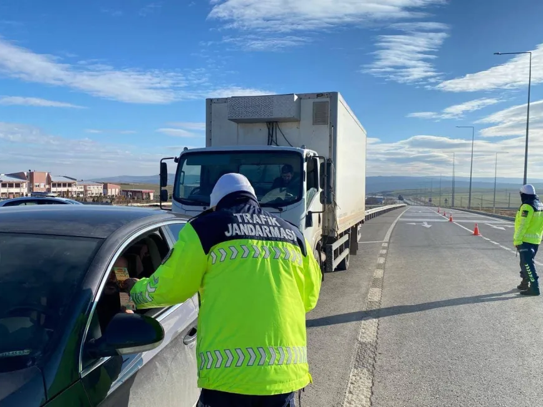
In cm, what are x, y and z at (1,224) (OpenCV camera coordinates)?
(-153, 12, 275)

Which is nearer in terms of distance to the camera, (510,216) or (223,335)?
(223,335)

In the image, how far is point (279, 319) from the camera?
2.31 metres

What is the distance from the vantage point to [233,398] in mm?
2272

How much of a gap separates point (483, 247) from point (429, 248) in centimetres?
185

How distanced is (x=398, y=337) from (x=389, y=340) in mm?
234

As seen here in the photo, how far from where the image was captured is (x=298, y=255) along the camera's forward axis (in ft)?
8.18

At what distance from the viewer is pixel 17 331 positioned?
215cm

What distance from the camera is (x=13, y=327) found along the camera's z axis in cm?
218

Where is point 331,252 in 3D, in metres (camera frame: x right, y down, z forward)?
(1.10, 0.89, 9.17)

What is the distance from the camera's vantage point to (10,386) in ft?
5.89

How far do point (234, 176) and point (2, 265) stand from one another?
1.29m

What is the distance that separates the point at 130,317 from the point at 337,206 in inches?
290

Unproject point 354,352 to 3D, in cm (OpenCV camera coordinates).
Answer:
(94, 169, 565)

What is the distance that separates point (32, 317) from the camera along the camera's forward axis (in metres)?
2.23

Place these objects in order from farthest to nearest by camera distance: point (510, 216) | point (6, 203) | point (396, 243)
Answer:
point (510, 216), point (396, 243), point (6, 203)

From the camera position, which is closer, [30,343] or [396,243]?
[30,343]

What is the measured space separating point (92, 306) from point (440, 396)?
3.49 meters

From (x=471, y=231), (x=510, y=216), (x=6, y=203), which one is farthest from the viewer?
(x=510, y=216)

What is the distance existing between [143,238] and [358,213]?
428 inches

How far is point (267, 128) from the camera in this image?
9224 millimetres

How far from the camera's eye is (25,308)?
228 cm

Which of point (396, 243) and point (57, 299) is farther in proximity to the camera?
point (396, 243)
